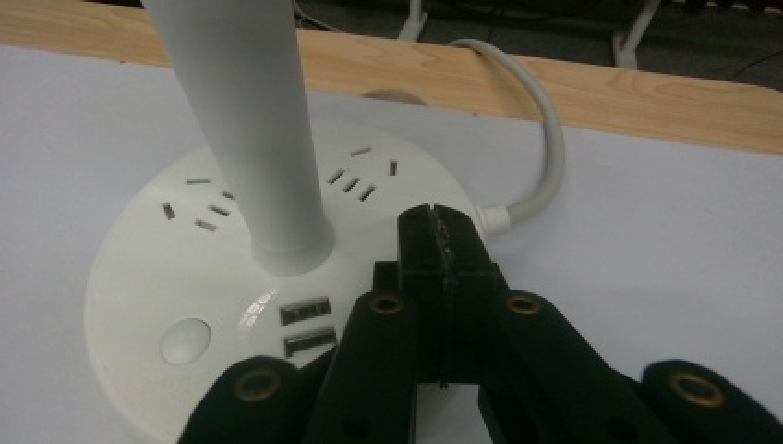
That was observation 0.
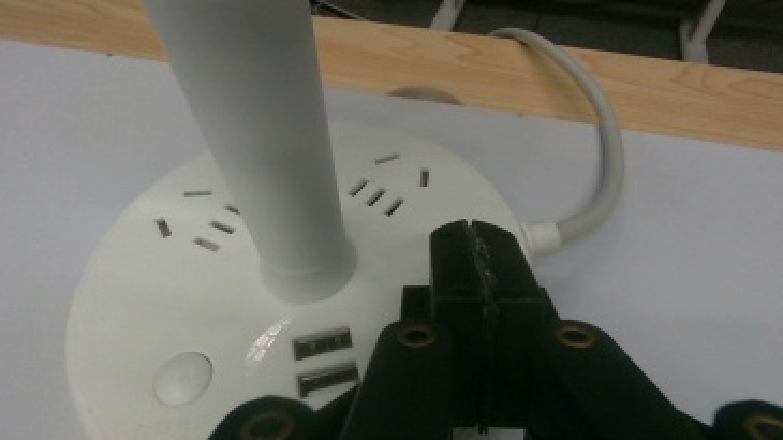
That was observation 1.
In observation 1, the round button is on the left.
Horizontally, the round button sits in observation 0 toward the left.
